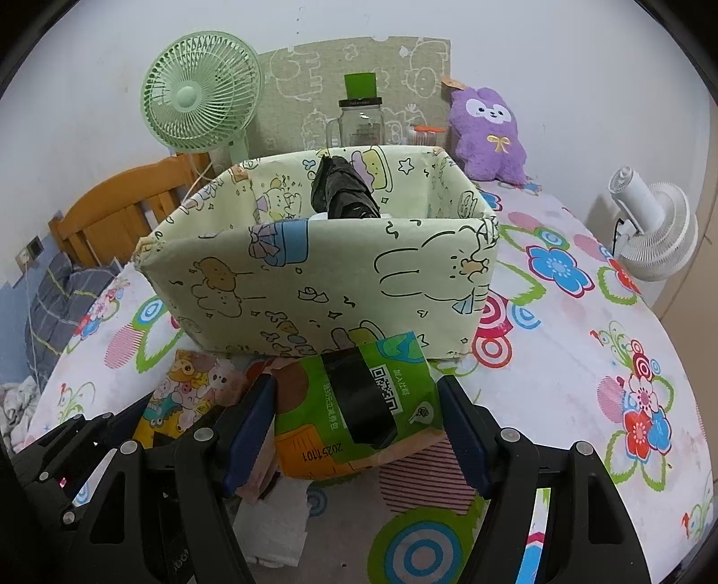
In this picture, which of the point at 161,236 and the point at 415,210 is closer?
the point at 161,236

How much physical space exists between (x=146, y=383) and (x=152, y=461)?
157mm

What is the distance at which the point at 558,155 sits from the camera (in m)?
0.45

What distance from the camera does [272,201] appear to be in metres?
0.25

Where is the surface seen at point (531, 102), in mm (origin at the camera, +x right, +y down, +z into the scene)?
(381, -447, 383)

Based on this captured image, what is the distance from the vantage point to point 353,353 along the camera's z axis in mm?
123

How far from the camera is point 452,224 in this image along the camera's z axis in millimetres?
102

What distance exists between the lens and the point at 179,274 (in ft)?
0.41

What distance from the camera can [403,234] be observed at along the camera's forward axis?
104 millimetres

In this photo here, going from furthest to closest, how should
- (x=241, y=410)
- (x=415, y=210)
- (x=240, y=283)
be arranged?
(x=415, y=210)
(x=240, y=283)
(x=241, y=410)

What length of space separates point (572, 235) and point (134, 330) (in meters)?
0.53

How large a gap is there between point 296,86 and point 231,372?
0.57 meters

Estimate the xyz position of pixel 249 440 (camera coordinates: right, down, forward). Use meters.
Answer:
(-0.036, 0.044, 0.080)

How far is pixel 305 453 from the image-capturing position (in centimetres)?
9.3

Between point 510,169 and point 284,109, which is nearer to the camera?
point 510,169

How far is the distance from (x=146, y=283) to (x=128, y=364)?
0.13m

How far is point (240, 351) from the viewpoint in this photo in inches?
6.89
